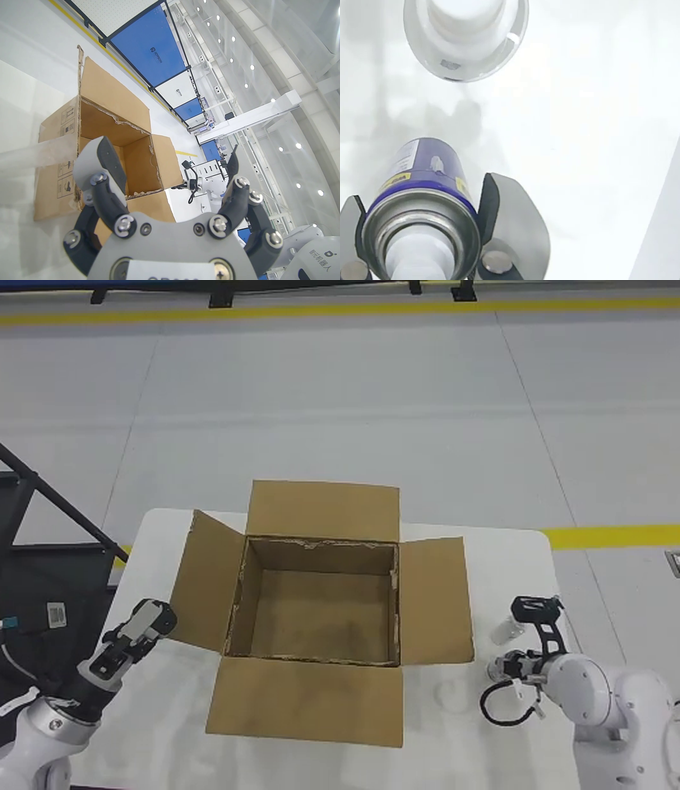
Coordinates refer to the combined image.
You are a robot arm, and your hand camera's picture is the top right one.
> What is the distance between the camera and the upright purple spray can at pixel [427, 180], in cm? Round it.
Looking through the camera, the upright purple spray can at pixel [427, 180] is about 10 cm away.
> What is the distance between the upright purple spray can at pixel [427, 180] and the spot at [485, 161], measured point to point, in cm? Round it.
The 3D distance between the upright purple spray can at pixel [427, 180] and the spot at [485, 161] comes to 11 cm.
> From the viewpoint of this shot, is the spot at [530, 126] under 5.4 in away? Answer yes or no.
No
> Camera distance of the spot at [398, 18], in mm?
The camera sees the spot at [398, 18] at a depth of 175 mm.
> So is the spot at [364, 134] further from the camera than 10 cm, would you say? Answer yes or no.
Yes
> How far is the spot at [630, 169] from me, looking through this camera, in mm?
The spot at [630, 169] appears at a camera distance of 222 mm.
